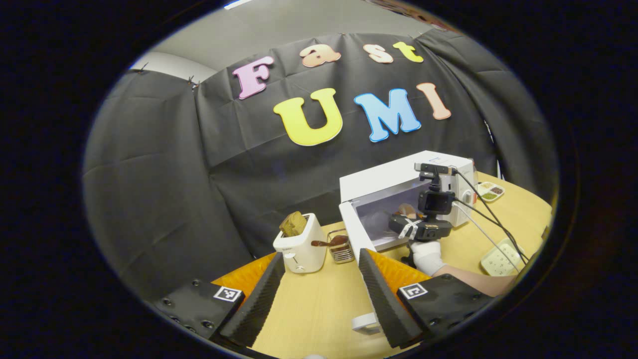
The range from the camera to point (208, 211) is 65 centimetres.
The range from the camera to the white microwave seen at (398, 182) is 40 centimetres.
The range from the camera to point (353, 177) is 64 centimetres.
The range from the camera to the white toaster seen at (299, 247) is 45 centimetres.
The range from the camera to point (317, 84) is 75 centimetres.
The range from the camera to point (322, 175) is 80 centimetres.
